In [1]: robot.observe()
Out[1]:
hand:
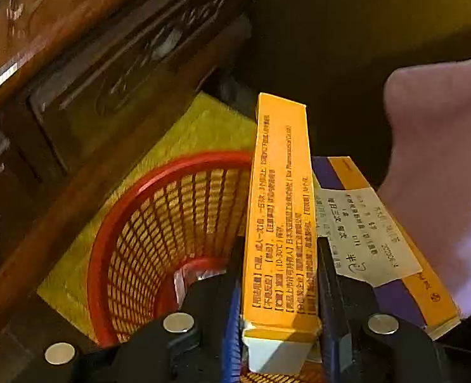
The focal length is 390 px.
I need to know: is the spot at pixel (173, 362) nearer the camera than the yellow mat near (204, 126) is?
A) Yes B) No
A
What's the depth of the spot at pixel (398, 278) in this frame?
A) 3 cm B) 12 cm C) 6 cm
B
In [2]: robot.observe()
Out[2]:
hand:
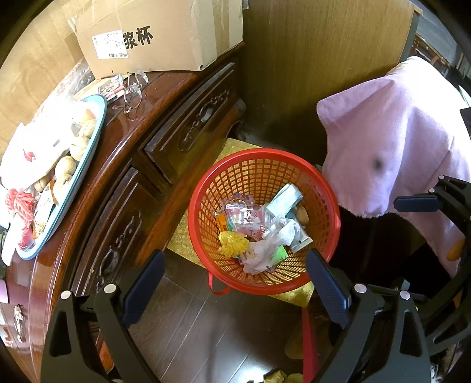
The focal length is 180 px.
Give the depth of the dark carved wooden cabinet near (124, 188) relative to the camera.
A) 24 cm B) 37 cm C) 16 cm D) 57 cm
A
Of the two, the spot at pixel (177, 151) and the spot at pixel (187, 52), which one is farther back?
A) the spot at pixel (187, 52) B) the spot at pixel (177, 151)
B
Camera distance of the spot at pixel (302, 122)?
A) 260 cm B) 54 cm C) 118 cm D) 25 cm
B
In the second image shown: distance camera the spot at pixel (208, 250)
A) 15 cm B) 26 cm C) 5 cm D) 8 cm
B
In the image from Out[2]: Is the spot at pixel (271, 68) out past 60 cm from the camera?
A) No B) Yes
A
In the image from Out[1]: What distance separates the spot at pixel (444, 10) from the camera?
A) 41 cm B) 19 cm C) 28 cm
A
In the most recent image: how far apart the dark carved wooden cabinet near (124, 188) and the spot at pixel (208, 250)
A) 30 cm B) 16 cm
B
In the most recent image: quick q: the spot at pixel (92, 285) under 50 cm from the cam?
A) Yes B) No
A
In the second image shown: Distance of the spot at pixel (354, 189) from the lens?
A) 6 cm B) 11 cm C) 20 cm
C
